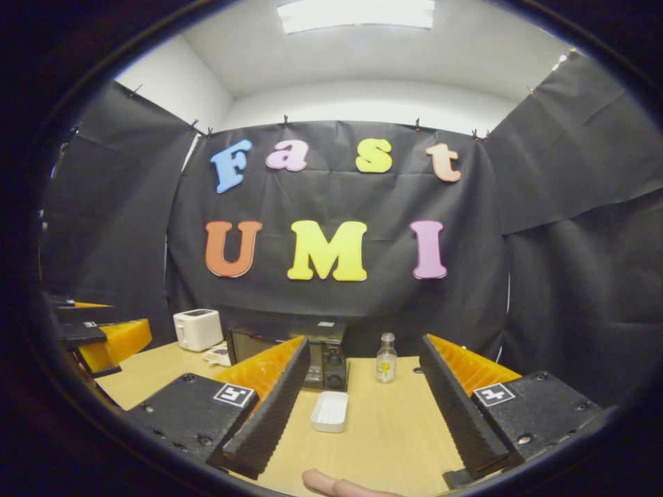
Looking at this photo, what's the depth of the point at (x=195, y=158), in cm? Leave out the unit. 102.4
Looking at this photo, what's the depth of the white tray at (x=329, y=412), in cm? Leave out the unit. 37.1
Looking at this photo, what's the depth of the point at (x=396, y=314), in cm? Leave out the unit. 84.8
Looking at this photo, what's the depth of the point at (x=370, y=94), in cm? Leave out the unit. 125.0
